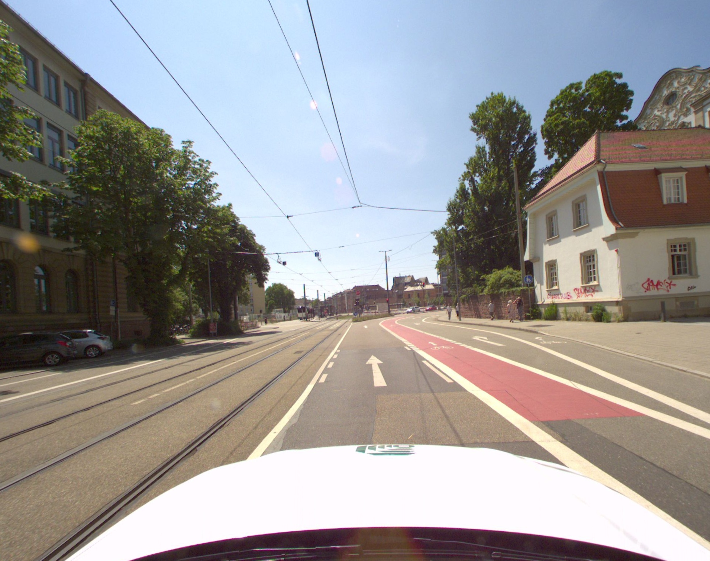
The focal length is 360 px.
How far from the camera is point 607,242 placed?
17687mm

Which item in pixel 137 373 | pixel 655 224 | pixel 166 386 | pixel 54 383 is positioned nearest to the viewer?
pixel 166 386

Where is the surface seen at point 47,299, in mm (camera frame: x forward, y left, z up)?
(24091, 19221, -1294)

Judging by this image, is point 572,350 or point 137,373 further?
point 137,373

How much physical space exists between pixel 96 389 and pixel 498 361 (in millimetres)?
9818

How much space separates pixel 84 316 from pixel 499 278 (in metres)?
31.8

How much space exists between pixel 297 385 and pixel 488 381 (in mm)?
3857

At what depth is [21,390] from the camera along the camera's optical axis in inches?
375

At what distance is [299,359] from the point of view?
11.8m

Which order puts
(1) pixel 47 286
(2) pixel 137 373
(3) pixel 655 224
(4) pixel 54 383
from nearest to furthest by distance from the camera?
(4) pixel 54 383, (2) pixel 137 373, (3) pixel 655 224, (1) pixel 47 286

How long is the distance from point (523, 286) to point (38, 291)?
111 ft

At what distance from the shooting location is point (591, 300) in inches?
738

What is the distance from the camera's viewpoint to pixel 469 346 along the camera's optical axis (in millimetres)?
12759

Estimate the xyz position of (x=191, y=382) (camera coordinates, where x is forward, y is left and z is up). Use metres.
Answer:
(8.78, 3.89, -2.42)

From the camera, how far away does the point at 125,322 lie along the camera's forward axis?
97.7 ft

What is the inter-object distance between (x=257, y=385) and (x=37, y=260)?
76.0ft

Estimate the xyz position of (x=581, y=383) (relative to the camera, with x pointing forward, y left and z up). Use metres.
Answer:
(6.25, -4.20, -1.88)

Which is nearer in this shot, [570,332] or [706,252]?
[570,332]

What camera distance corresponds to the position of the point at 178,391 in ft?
25.5

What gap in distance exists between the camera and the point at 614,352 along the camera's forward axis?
9693 mm

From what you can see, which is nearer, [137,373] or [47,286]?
[137,373]

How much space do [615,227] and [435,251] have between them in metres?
42.2

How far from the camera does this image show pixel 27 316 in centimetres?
2220
